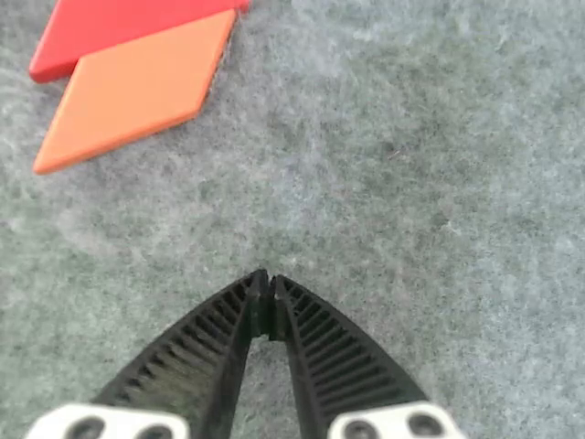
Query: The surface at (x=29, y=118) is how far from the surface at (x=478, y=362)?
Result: Around 16.9 centimetres.
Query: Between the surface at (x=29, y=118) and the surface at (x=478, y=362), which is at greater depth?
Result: The surface at (x=478, y=362).
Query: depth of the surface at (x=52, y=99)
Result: Around 12.8 centimetres.
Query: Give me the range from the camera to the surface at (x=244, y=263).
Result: Around 13.7 centimetres.
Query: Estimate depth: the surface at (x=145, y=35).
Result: Around 12.9 centimetres.
